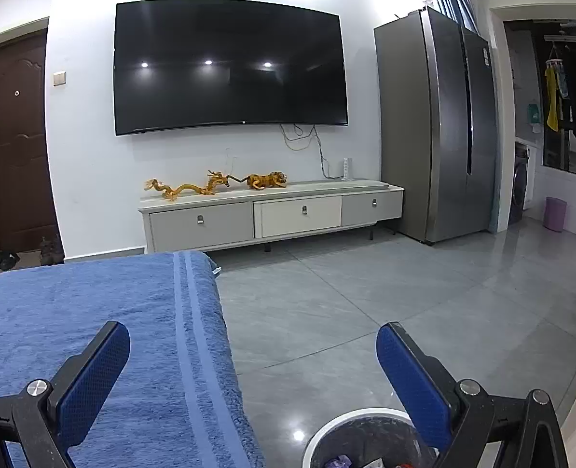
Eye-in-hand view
Tell me how far into the scene the surface at (440, 182) sits, measured from the camera. Measure in metres.

1.84 metres.

Tell me the distance from the viewpoint to the surface at (325, 427). Measure in metres.

0.43 metres.

Say the depth of the surface at (289, 221). Measure in metres.

1.81 metres.

What depth does the camera see the surface at (264, 382) at? Measure in metres.

0.86 metres.

